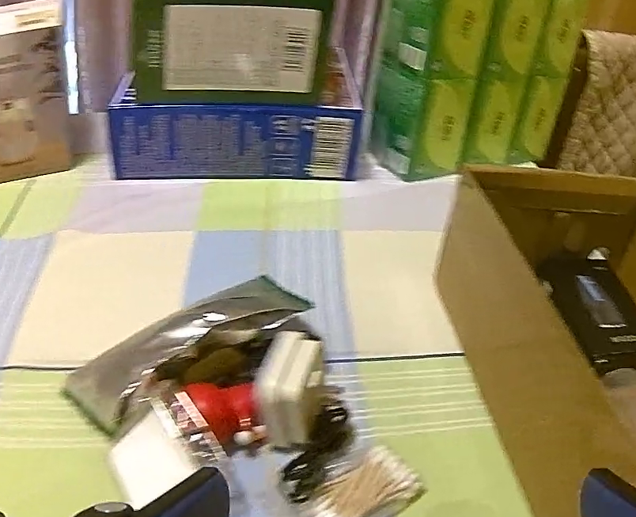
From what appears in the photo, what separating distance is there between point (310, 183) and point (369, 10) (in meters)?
1.014

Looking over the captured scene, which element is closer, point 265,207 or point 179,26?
point 179,26

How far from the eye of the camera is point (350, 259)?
1.887ft

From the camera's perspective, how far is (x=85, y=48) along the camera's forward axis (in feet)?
4.868

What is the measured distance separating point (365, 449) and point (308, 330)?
0.123 meters

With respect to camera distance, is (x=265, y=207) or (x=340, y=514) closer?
(x=340, y=514)

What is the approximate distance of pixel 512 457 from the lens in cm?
39.4

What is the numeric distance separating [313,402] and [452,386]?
0.131 metres

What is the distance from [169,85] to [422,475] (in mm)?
454

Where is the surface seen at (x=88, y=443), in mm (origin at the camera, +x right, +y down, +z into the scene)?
(-167, 126, 387)

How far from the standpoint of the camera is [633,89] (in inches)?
31.00

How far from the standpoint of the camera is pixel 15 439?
1.251 ft

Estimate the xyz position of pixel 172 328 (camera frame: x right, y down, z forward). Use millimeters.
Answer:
(-106, 48, 416)

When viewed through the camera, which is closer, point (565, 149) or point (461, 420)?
point (461, 420)

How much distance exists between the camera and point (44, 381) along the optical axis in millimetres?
427

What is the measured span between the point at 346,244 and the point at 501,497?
299 millimetres

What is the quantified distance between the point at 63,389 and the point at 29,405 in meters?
0.031

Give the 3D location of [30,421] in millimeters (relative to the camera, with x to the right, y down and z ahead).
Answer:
(-220, 113, 395)

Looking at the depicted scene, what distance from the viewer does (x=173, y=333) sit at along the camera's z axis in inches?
16.21

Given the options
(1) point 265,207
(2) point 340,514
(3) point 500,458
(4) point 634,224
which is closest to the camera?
(2) point 340,514

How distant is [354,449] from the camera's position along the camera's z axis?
39.8 cm

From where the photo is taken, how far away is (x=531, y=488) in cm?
36.6

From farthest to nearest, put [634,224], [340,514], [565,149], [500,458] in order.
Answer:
[565,149] > [634,224] > [500,458] > [340,514]
